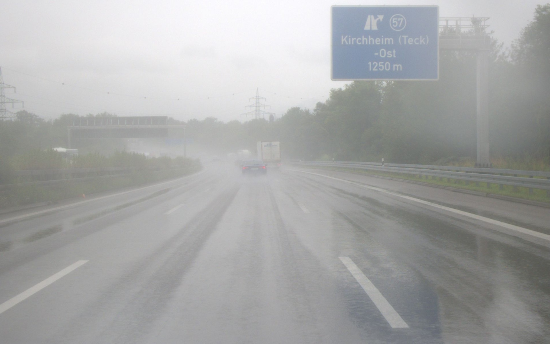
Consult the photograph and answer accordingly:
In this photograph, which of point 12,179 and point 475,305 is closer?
point 12,179

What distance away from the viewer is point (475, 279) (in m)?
49.8

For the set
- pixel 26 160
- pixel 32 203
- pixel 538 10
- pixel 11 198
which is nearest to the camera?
pixel 11 198

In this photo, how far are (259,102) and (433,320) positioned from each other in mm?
14083

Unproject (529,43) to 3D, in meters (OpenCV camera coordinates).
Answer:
(12.67, -6.15, 48.55)

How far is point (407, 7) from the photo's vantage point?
163ft

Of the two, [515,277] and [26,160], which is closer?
[26,160]

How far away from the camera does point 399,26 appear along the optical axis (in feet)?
163

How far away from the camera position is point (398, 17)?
1954 inches

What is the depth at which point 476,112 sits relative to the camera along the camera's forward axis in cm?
4940

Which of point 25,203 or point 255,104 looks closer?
point 25,203

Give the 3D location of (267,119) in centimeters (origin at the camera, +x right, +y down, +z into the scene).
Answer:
(-27, -246, 4992)

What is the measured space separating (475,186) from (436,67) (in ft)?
37.5

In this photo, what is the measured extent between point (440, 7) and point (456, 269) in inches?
521

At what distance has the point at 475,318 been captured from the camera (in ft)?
162

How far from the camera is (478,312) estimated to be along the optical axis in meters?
49.4

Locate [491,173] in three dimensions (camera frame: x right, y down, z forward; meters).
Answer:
(11.03, 0.26, 49.47)

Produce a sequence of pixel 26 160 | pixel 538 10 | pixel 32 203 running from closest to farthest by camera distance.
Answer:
1. pixel 32 203
2. pixel 26 160
3. pixel 538 10

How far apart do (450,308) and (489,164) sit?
7.52 metres

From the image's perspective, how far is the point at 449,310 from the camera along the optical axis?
49872 millimetres

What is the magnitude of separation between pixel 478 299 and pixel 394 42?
13.5 m

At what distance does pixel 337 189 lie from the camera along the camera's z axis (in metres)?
50.1

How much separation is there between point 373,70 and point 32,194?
23203 mm
